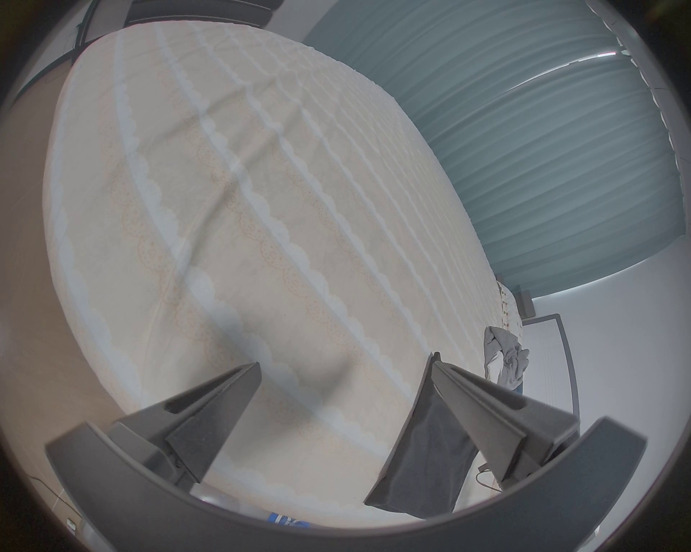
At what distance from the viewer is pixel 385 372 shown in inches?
7.33

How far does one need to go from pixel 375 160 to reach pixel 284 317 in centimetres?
32.7

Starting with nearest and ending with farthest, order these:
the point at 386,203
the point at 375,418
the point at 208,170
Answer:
the point at 208,170 → the point at 375,418 → the point at 386,203

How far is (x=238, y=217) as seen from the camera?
0.13 m

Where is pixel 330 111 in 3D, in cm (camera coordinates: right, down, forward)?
(-2.6, -30.0, 27.3)

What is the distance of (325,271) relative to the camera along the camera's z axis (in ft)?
0.57

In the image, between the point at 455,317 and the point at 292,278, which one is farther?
the point at 455,317

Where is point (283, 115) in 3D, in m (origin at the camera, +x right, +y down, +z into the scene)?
(-0.080, -0.212, 0.192)

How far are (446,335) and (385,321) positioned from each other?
17.9 centimetres

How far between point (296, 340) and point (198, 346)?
68 millimetres

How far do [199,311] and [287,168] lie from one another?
161 millimetres

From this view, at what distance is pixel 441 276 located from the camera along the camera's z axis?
0.36 metres

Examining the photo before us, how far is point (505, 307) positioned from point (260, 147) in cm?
147.0

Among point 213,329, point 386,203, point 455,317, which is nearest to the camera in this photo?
point 213,329

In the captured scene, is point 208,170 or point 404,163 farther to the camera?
point 404,163

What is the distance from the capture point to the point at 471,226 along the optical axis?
3.262 ft

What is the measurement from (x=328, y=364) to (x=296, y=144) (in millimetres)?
243

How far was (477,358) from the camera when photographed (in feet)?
1.37

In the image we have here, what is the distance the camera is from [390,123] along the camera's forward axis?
51.9 centimetres

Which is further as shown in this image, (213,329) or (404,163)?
(404,163)

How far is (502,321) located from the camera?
0.92 metres

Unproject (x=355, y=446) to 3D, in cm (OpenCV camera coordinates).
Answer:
(1.0, 15.6, 13.3)

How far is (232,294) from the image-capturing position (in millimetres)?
115
